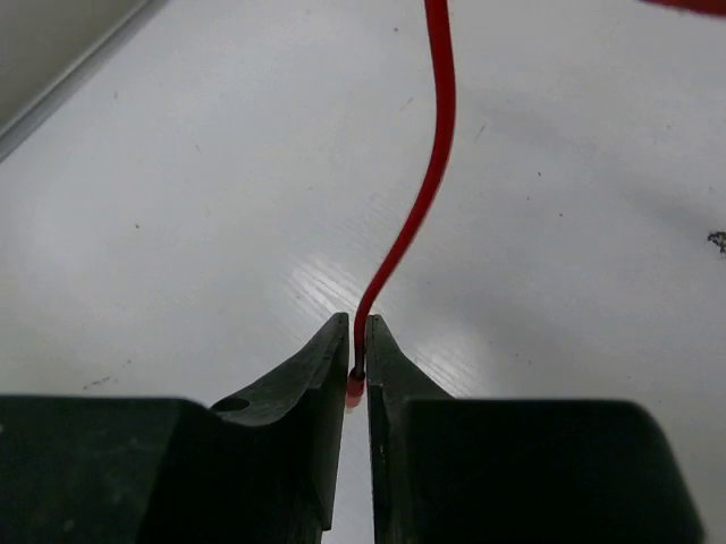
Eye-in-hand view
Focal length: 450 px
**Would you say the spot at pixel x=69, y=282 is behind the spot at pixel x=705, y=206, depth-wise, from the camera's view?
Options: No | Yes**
Yes

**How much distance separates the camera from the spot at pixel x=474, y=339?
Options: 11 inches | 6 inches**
11 inches

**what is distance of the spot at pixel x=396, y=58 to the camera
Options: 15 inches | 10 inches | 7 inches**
15 inches

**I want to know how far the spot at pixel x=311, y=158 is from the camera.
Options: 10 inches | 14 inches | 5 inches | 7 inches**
14 inches

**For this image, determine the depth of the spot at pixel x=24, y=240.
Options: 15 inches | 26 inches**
15 inches

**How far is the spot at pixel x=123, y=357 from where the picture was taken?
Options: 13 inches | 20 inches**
13 inches

